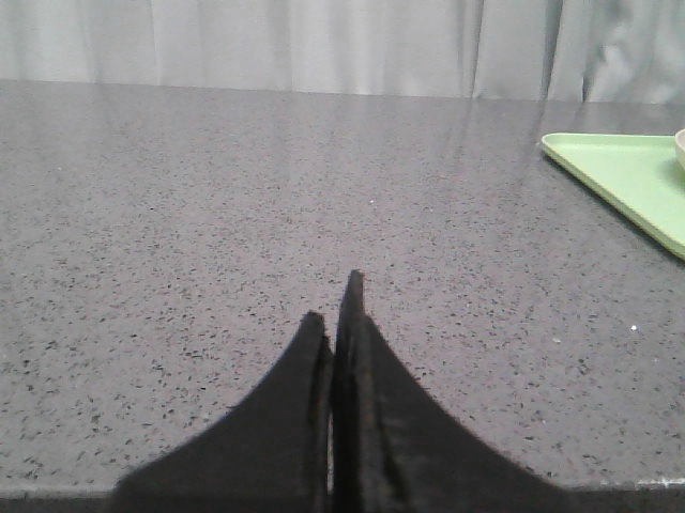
When the tray seen at (632, 183) and the spot at pixel (70, 207) are compared by camera distance, the farther is the tray seen at (632, 183).
The spot at pixel (562, 16) and the spot at pixel (89, 331) differ in depth, and the closer of them is the spot at pixel (89, 331).
The camera is separated from the spot at pixel (299, 94) by 29.0 inches.
Along the optical axis, the spot at pixel (334, 34) is offset behind the spot at pixel (283, 371) by 25.2 inches.
